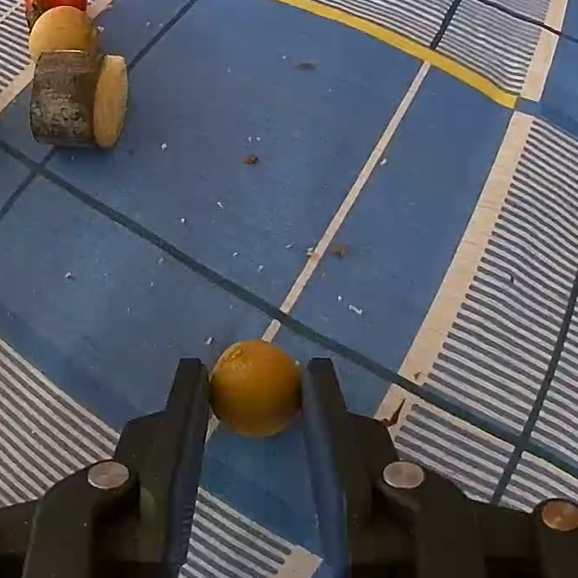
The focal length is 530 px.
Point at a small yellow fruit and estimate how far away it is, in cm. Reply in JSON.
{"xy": [255, 388], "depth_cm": 11.7}
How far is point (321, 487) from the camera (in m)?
0.083
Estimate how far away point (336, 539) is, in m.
0.071
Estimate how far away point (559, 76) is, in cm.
17.1
